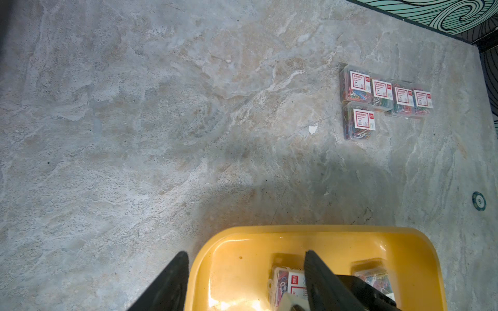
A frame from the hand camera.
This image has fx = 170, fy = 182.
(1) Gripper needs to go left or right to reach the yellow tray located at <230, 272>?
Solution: Left, that's it.
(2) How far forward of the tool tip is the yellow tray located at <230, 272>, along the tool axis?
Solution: 86 millimeters or so.
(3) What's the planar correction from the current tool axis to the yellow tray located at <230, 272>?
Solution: It's 20 millimeters left and 153 millimeters down in the gripper's frame.
